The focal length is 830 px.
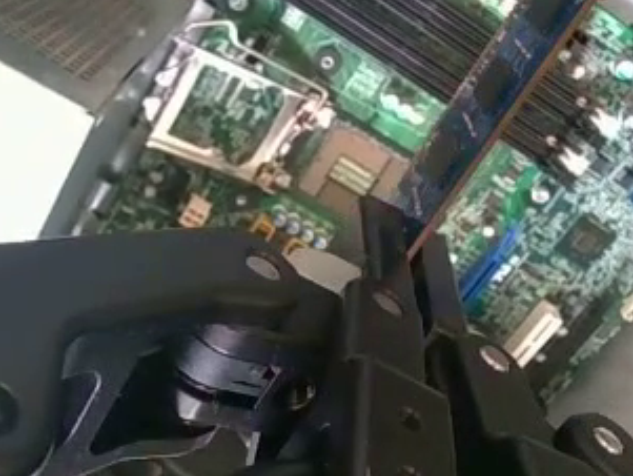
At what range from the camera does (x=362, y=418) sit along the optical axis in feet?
0.28

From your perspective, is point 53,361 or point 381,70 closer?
point 53,361

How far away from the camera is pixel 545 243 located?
1.274 feet

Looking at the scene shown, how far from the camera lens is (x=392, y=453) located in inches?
3.26

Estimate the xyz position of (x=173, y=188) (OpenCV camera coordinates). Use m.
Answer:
(-0.064, -0.022, 0.383)

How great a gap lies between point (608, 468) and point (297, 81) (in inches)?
10.71

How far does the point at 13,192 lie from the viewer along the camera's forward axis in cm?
23.0

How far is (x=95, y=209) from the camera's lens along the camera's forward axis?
1.284 ft

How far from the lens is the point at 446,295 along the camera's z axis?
13.8 centimetres

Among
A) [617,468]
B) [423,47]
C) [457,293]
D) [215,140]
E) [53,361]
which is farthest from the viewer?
[215,140]

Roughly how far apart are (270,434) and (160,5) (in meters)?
0.25

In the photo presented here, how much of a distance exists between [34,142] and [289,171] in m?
0.17

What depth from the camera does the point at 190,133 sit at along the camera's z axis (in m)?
0.37

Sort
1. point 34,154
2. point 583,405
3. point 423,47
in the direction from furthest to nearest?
point 583,405 → point 423,47 → point 34,154

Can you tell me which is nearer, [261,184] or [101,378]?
[101,378]

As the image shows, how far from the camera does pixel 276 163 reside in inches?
14.53

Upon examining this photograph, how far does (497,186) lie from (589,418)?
270mm

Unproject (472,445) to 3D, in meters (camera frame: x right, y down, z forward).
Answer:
(0.019, 0.026, 0.101)

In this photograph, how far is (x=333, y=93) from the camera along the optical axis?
0.36 metres

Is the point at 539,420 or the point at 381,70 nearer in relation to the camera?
the point at 539,420

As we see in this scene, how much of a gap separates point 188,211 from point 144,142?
36 millimetres

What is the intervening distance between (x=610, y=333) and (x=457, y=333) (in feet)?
1.02

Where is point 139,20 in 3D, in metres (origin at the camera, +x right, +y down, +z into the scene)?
(-0.062, -0.077, 0.303)
